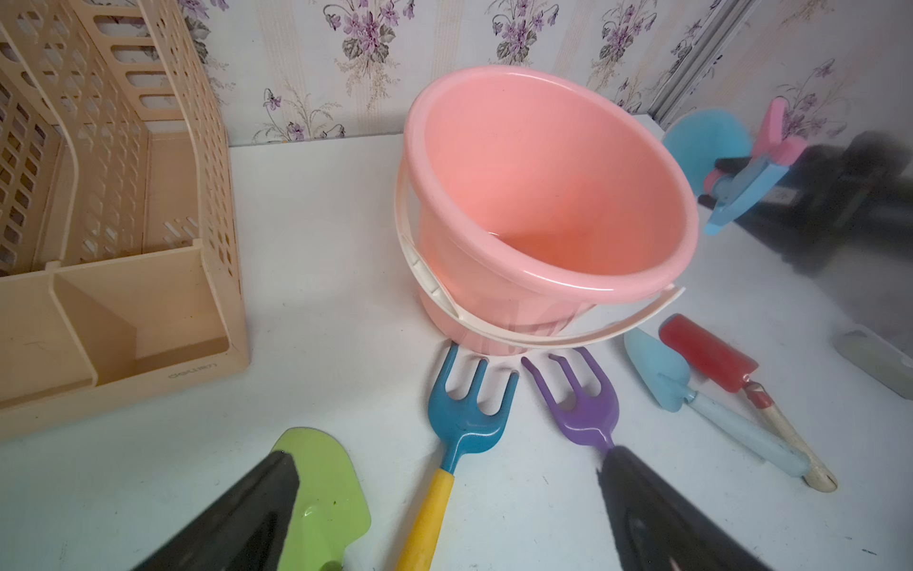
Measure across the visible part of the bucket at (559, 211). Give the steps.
Real size ≈ 22.2 cm
Edge pixels: (397, 223), (689, 186)
Size in the image = sqrt((689 - 397)^2 + (223 - 186)^2) = 294 px
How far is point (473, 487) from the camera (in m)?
0.276
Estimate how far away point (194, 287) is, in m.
0.262
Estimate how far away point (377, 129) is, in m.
0.506
